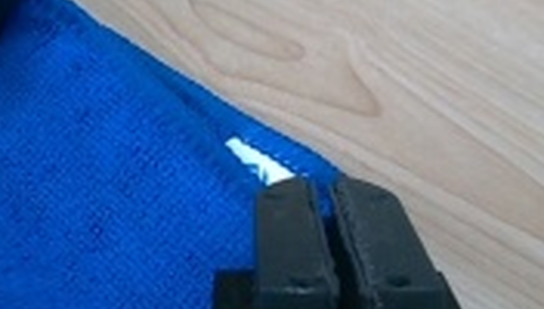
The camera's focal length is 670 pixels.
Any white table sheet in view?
Nope

Is there a white tag in this image?
Yep

